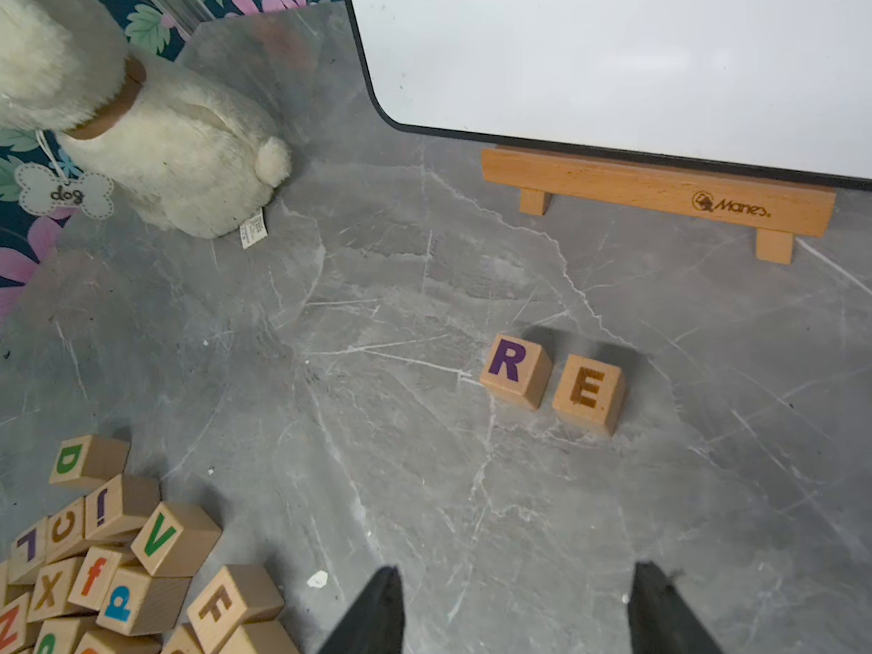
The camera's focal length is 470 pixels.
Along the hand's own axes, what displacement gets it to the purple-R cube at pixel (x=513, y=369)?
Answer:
right 0.5 centimetres, down 5.0 centimetres, forward 16.0 centimetres
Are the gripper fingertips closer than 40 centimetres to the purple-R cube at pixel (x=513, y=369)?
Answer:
yes
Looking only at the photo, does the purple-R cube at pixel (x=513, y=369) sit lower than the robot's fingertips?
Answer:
no
